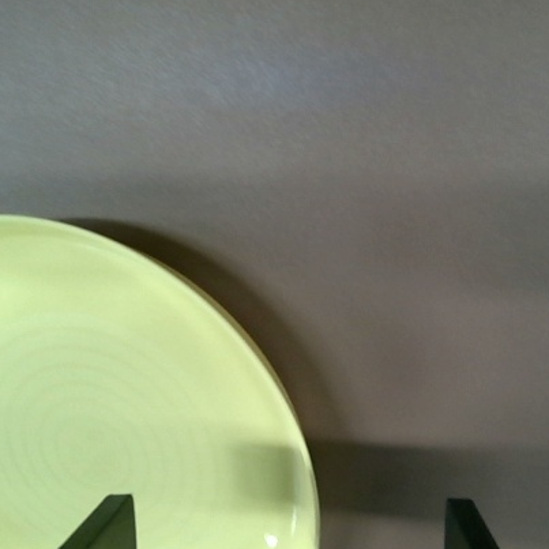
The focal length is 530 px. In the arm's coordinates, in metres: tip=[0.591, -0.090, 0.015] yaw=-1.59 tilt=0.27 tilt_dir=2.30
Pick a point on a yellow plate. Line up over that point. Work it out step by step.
Yellow plate: at (68, 375)
Spot straight below the gripper: (301, 495)
Gap right in the image ≈ -0.086 m
Gap up in the image ≈ 0.033 m
Image right, in the arm's axes = (cos(yaw), sin(yaw)) = (cos(-1.59), sin(-1.59)) = (-0.019, -1.000)
Image up, in the arm's axes = (-sin(yaw), cos(yaw)) = (1.000, -0.019)
Move = gap right * image right + gap up * image up = -0.086 * (-0.019, -1.000) + 0.033 * (1.000, -0.019) = (0.035, 0.085) m
Target = tip + move = (0.591, -0.090) + (0.035, 0.085) = (0.626, -0.005) m
Distance to move = sqrt(0.035^2 + 0.085^2) = 0.092 m
Lined up before moving (within 0.02 m)? 0.092 >= 0.02, so no
